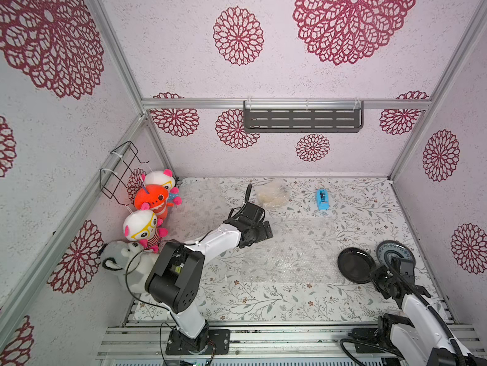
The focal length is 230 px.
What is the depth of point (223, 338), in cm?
75.2
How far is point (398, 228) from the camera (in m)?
1.044
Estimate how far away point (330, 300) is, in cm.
84.6
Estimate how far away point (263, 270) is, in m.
0.913
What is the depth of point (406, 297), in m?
0.599
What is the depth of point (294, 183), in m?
1.228
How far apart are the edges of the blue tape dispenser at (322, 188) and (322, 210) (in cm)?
11.0
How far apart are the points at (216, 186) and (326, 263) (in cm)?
66.6
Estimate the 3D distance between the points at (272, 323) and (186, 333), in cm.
30.9
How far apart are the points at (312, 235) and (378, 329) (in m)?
0.420
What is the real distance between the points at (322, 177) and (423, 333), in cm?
85.9
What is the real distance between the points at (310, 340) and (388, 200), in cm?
74.8
